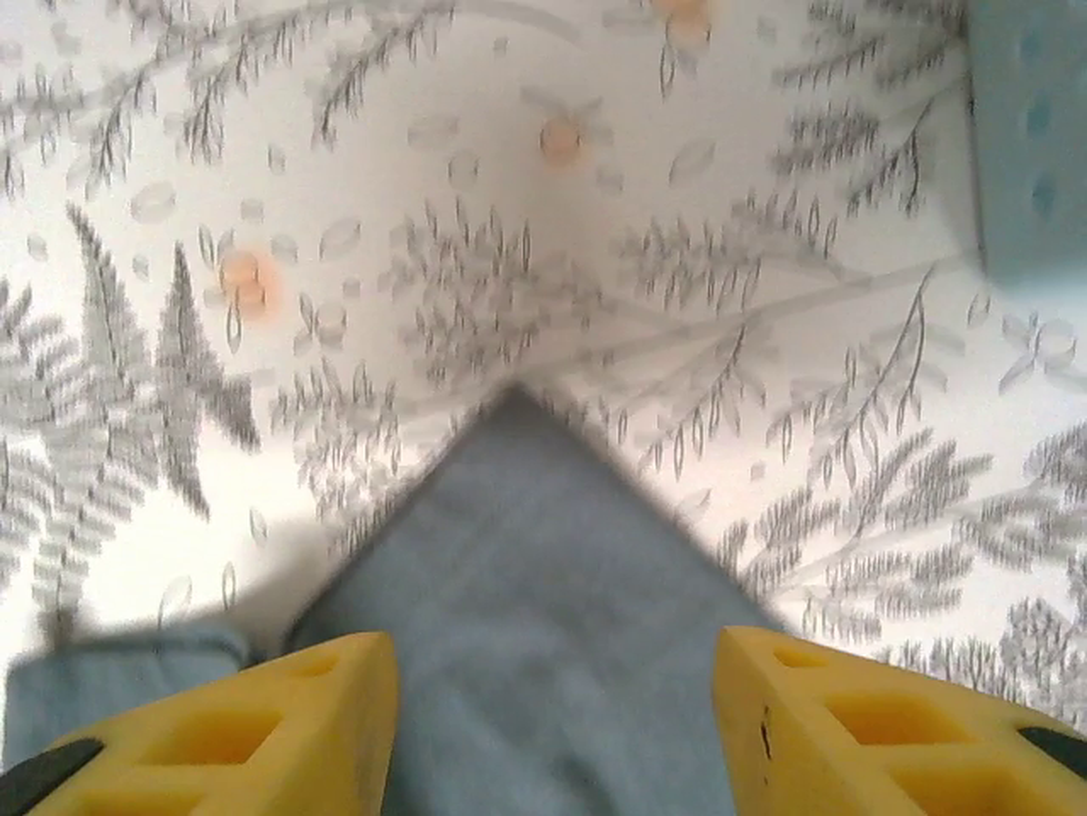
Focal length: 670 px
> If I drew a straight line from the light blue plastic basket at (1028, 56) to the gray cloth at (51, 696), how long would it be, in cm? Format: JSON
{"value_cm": 25.4}
